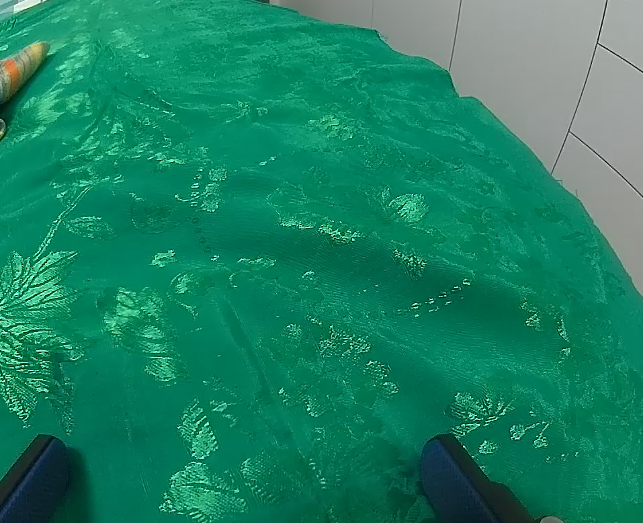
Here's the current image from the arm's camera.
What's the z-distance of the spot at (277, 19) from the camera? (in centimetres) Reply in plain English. Relative to the camera, the spot at (277, 19) sits at a depth of 34.1 centimetres.
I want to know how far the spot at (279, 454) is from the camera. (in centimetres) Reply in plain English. Measured from the camera, the spot at (279, 454) is 10.3 centimetres away.
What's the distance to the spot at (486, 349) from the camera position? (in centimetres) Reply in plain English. The camera sees the spot at (486, 349) at a depth of 13.1 centimetres.
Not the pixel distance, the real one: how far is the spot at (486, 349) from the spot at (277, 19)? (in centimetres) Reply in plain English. From the spot at (486, 349) to the spot at (277, 19) it is 34.1 centimetres.
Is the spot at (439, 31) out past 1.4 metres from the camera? No.
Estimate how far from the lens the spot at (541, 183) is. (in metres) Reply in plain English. The spot at (541, 183) sits 0.204 metres from the camera.
